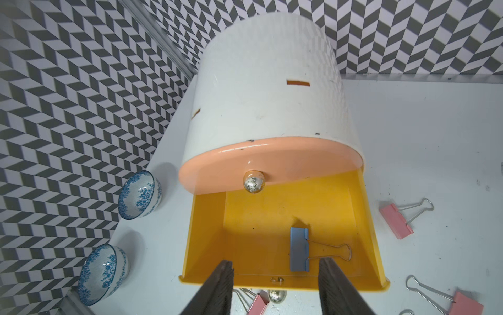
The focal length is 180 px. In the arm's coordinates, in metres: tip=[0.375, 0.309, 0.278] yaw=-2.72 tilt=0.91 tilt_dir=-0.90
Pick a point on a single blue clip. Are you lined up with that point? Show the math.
Single blue clip: pixel (299, 249)
Spot straight below the gripper: (301, 253)
Gap right in the image: about -0.003 m
Gap up in the image: about 0.005 m
Image right, in the arm's axes = (cos(yaw), sin(yaw)) = (cos(-2.72), sin(-2.72)) = (-0.912, -0.409)
Image up, in the arm's axes = (-sin(yaw), cos(yaw)) = (0.409, -0.912)
Move = gap right * image right + gap up * image up = -0.003 * (-0.912, -0.409) + 0.005 * (0.409, -0.912) = (0.005, -0.003) m
Goal = tip + move = (0.375, 0.309) + (0.005, -0.003) = (0.380, 0.306) m
Distance to move = sqrt(0.005^2 + (-0.003)^2) = 0.006 m
Lined up (within 0.02 m)? 0.006 < 0.02, so yes
